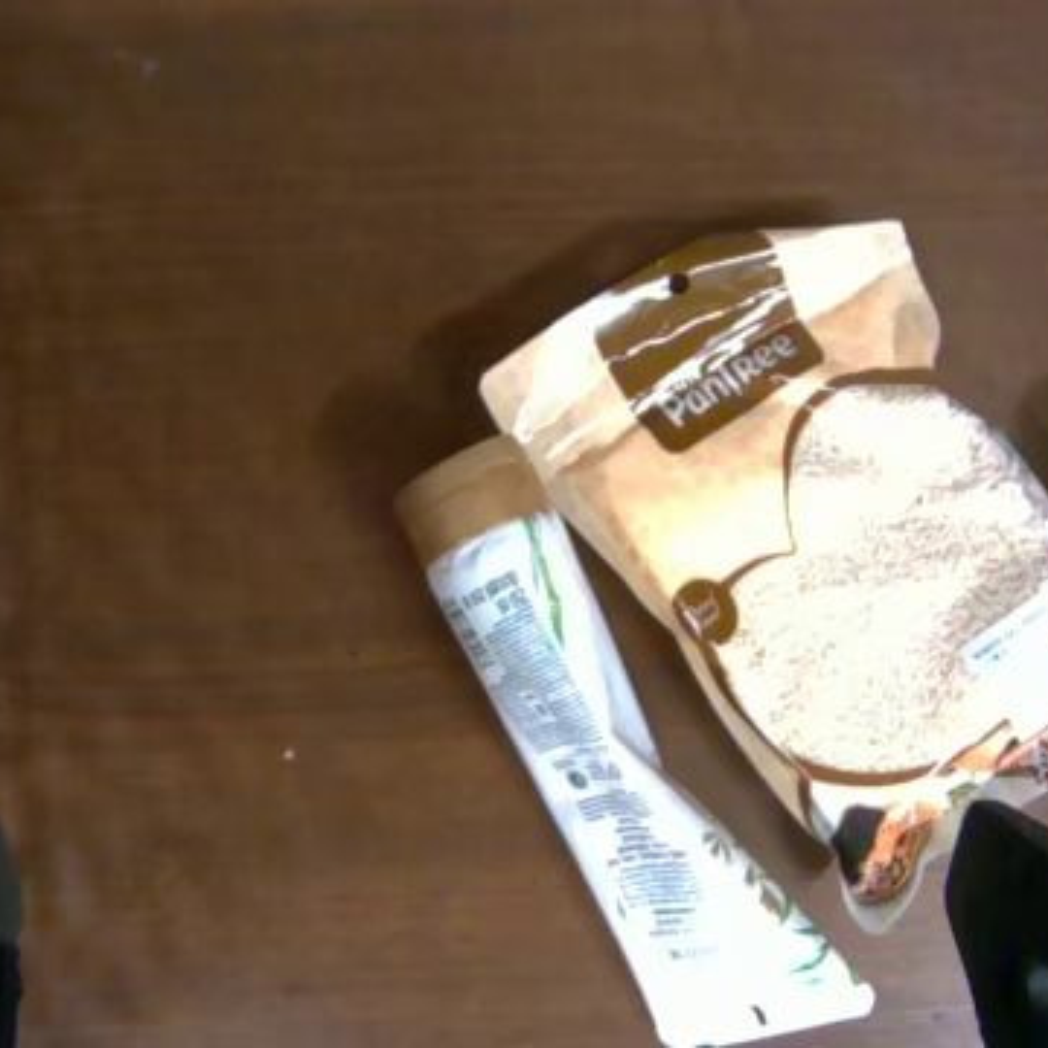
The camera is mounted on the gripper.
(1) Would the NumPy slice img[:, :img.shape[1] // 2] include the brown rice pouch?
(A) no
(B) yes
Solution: A
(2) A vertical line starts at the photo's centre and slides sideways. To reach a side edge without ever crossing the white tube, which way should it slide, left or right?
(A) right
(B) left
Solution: B
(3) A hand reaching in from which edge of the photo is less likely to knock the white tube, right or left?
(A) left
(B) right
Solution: A
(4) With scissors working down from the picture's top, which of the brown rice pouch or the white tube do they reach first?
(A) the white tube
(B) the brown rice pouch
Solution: B
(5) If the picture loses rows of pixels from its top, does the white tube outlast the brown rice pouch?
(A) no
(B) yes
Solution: B
